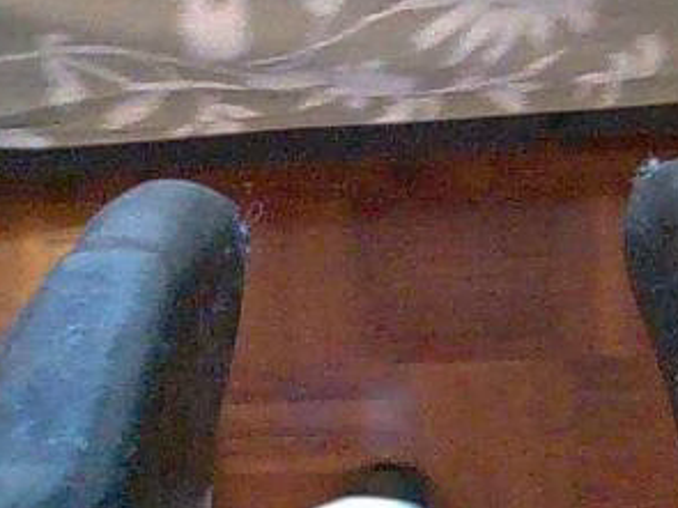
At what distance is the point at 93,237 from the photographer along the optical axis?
3.22 inches

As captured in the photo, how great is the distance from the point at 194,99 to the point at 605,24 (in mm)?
223

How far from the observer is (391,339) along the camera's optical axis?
707 millimetres

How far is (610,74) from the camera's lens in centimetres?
51.4

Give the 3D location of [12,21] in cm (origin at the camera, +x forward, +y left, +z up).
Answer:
(42.1, 14.1, 10.1)

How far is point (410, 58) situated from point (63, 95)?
18.2 cm

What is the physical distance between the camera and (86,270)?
0.075 m

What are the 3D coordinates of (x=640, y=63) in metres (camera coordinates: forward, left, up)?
(0.500, -0.166, 0.105)

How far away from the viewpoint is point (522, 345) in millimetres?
699

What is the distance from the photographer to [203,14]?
1.403 ft

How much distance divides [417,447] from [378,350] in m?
0.080

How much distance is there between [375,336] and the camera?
70.8 cm

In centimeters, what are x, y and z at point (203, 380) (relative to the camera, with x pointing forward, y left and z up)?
(8.1, 1.2, -1.1)

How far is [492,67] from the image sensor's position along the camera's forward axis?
497mm

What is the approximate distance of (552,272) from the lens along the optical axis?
2.305ft
